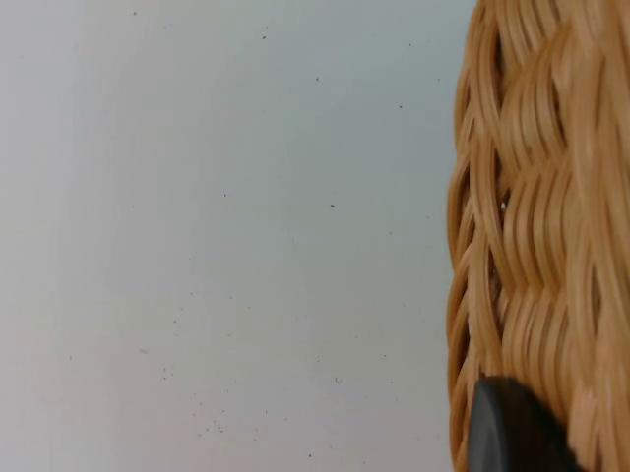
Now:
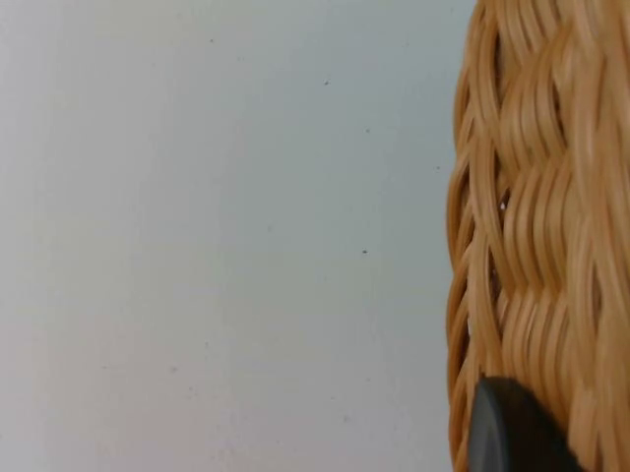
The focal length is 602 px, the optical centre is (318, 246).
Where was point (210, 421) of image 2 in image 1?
[188, 406]
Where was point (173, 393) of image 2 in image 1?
[146, 382]
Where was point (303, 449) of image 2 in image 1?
[292, 423]
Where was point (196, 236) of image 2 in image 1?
[150, 219]
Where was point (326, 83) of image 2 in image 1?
[268, 42]
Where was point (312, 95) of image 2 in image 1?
[254, 57]
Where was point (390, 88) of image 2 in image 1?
[338, 36]
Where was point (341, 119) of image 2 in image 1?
[288, 77]
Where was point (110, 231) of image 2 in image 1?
[60, 226]
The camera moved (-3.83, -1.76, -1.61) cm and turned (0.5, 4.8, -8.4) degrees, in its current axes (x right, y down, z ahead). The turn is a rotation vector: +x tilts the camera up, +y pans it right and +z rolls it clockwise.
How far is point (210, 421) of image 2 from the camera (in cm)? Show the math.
Same point in image 1: (188, 406)
Lens distortion: small
With the camera's turn undone = (188, 406) rotated by (-0.5, -4.8, 8.4) degrees = (111, 390)
Shift in x = 111 - 210 = -99 px
Pixels from centre = 111 - 318 = -207 px
Depth = (focal length · move right - pixels from centre · move ahead) / shift = (602 · (-3.83) - (-207) · (-1.61)) / (-99) = (-2305.66 - 333.27) / (-99) = -2638.93 / (-99) = 26.7 cm
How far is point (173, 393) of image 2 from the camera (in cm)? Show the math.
Same point in image 1: (146, 382)
Lens distortion: small
With the camera's turn undone = (146, 382) rotated by (-0.5, -4.8, 8.4) degrees = (71, 360)
Shift in x = 71 - 173 = -102 px
Pixels from centre = 71 - 318 = -247 px
Depth = (focal length · move right - pixels from centre · move ahead) / shift = (602 · (-3.83) - (-247) · (-1.61)) / (-102) = (-2305.66 - 397.67) / (-102) = -2703.33 / (-102) = 26.5 cm
